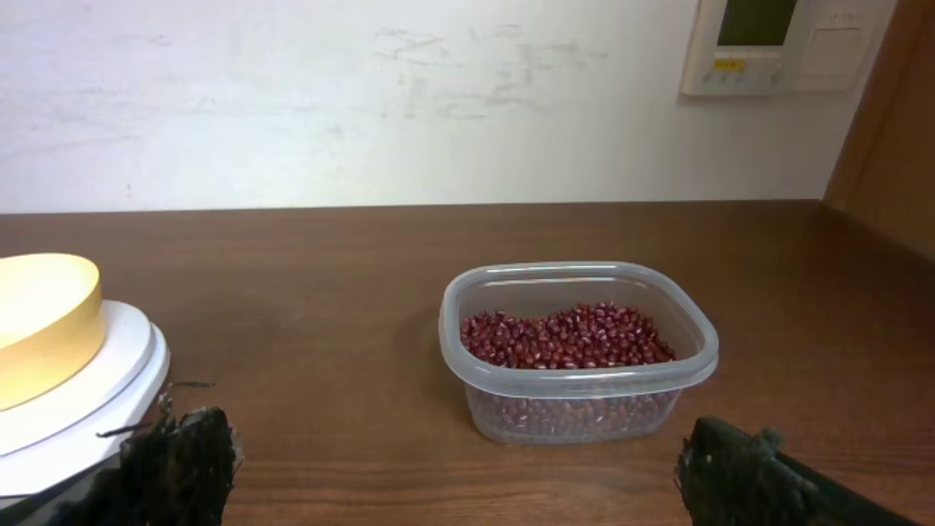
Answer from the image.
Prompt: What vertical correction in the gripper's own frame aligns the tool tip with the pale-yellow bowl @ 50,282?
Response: 7.8 centimeters down

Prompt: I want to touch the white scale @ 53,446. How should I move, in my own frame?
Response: 23.1 centimeters to the left, 13.2 centimeters down, 12.4 centimeters forward

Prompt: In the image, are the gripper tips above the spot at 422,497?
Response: yes

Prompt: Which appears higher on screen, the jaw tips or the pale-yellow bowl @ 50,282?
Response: the pale-yellow bowl @ 50,282

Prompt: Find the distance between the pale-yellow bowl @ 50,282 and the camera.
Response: 32.7 centimeters

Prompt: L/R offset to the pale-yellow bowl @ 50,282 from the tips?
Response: 28.9 centimeters to the left

